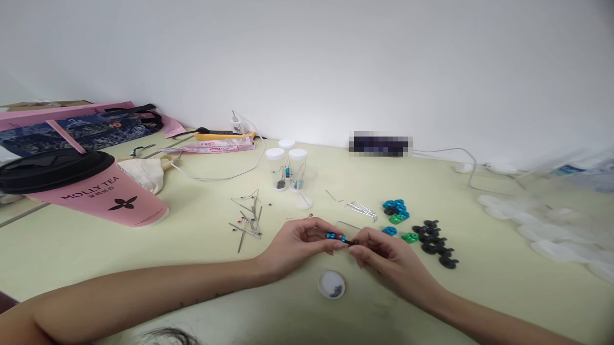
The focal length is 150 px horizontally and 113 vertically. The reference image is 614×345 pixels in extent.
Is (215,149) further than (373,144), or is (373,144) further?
(373,144)

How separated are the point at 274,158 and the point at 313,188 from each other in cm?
14.9

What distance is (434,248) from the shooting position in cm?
26.7

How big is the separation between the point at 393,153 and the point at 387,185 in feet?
0.773

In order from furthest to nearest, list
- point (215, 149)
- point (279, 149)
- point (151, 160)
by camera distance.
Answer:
1. point (215, 149)
2. point (151, 160)
3. point (279, 149)

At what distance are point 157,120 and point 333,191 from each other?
0.829 m

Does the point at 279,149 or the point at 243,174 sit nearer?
the point at 279,149

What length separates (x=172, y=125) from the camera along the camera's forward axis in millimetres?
594

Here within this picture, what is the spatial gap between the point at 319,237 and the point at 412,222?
0.192 metres

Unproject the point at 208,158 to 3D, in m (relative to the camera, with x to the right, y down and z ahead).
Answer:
(-0.304, -0.060, 0.454)

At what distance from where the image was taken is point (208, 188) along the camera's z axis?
0.350 m

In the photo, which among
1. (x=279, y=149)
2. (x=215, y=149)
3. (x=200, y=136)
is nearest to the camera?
(x=279, y=149)

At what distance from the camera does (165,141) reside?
0.512 meters

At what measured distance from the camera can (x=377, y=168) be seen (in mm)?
458

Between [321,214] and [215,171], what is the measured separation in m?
0.308

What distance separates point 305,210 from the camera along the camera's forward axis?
1.046 ft

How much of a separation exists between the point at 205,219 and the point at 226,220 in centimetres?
4.0

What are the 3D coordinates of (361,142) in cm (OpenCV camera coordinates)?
(18.6, -13.9, 55.4)

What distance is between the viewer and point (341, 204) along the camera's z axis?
1.113 ft

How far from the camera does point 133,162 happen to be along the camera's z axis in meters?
0.337

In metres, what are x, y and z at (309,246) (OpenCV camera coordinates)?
(0.003, 0.129, 0.204)

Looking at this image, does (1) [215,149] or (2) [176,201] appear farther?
(1) [215,149]

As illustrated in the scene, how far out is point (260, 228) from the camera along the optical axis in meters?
0.278
